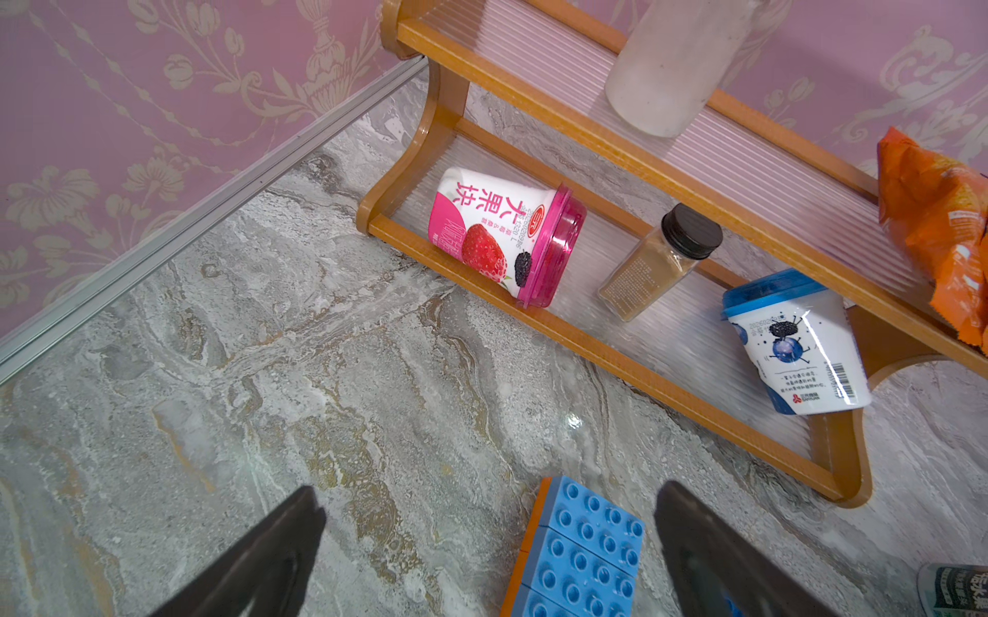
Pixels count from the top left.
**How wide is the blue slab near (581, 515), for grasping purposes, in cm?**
3.1 cm

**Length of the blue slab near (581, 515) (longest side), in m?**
0.067 m

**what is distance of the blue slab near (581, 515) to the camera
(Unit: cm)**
22.6 cm

